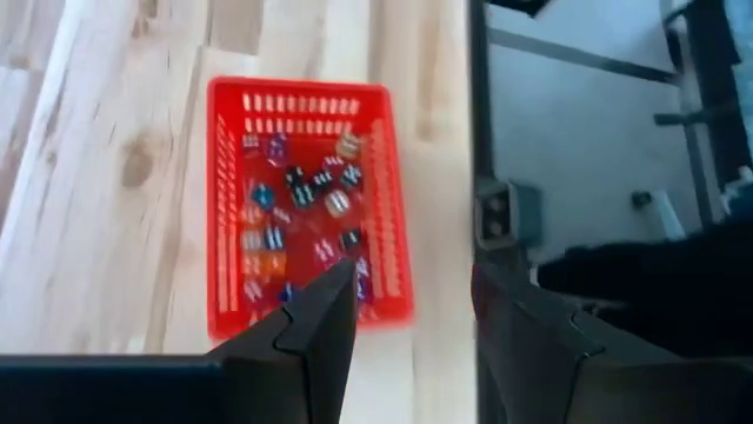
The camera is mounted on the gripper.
forward distance from the fingertips along the approach axis to the red slotted plastic basket @ <304, 110>: 176 millimeters
distance, fingertips to the small multicoloured dice @ <335, 201>: 173 millimeters
fingertip-to-red slotted plastic basket @ <304, 110> lateral offset: Left by 63 millimeters
